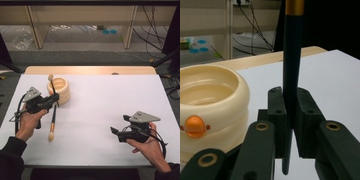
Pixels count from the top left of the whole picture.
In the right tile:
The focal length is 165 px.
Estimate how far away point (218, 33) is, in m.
1.55
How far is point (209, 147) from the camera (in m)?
0.17
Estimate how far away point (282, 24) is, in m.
1.42
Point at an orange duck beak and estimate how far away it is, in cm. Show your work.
Position in the image: (195, 125)
Edge pixels: (186, 119), (203, 134)
Apparent span = sqrt((203 - 186)**2 + (134 - 119)**2) = 23 px
Real span ~ 2.1 cm
Distance = focal length * real span / apparent span = 165 * 2.1 / 23 = 15.1 cm
